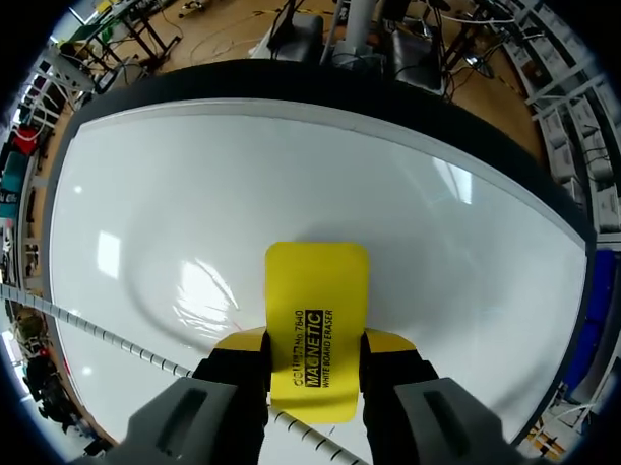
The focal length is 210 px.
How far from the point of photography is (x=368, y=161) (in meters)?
0.131

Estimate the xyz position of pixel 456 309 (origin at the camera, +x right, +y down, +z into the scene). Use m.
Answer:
(0.107, 0.056, 0.123)

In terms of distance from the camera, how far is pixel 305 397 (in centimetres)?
8.2

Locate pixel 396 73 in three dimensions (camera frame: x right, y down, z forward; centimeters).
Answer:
(33.0, -62.3, 61.3)

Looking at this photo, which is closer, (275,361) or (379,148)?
(275,361)

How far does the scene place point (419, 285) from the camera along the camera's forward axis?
125 mm

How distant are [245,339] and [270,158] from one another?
107 millimetres

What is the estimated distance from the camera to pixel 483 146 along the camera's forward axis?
133 millimetres

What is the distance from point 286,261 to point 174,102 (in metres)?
0.182

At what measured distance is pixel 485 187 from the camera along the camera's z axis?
0.420ft

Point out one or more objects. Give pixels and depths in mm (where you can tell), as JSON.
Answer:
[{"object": "thin cable", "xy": [106, 334]}, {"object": "eraser", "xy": [317, 305], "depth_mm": 88}]

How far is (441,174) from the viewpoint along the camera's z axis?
129 mm

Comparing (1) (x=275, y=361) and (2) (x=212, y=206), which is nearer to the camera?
(1) (x=275, y=361)

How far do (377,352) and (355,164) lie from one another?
0.108 m

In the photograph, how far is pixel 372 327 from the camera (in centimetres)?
12.4

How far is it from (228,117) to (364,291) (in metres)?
0.148

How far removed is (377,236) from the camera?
128 mm
